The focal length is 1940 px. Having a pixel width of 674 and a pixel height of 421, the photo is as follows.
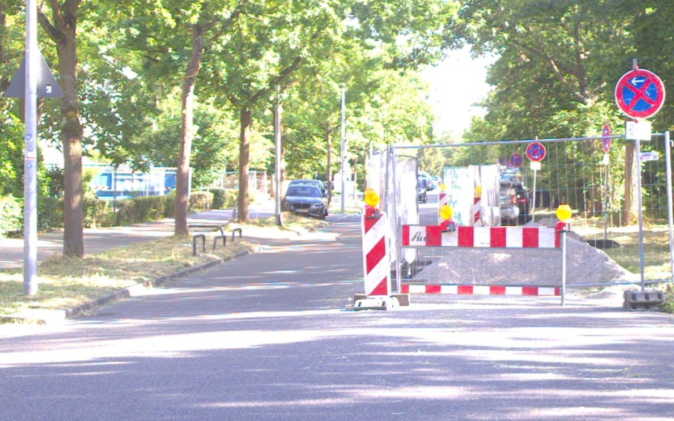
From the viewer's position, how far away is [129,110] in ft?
214

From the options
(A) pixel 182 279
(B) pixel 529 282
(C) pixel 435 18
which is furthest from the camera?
(C) pixel 435 18

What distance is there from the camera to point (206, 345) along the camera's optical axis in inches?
749

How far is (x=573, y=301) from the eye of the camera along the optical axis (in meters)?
24.9

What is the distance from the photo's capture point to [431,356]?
17.1m

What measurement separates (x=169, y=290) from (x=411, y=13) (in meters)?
29.2

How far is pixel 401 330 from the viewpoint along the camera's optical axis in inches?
783

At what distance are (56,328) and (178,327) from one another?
163 centimetres

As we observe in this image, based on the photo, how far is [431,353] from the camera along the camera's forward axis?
56.8 feet

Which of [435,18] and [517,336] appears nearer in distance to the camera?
[517,336]

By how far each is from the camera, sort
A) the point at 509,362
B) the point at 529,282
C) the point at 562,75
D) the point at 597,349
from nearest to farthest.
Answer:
the point at 509,362 < the point at 597,349 < the point at 529,282 < the point at 562,75

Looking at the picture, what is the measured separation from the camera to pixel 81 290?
2666cm

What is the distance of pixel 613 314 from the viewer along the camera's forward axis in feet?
74.2

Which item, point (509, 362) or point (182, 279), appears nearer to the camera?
point (509, 362)

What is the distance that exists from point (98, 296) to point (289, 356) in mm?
9507

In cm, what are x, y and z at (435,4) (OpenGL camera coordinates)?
(294, 614, -5834)

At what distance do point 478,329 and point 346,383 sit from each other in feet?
17.9

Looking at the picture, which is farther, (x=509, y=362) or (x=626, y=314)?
(x=626, y=314)

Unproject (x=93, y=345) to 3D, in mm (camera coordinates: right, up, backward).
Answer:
(-2469, -1366, -19773)

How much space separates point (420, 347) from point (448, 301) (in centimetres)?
696

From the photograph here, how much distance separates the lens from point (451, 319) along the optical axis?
2166 cm

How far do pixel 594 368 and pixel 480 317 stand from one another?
6087mm

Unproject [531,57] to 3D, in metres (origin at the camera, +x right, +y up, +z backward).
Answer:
(7.27, 5.70, -72.56)
